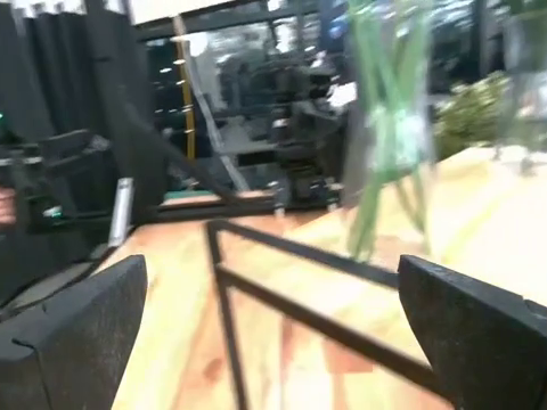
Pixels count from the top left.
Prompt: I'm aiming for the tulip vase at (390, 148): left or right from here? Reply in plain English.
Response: The tulip vase at (390, 148) is positioned to the gripper's right.

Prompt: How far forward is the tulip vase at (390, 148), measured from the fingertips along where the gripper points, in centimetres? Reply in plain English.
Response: The approach depth from the fingertips to the tulip vase at (390, 148) is about 10.7 cm.

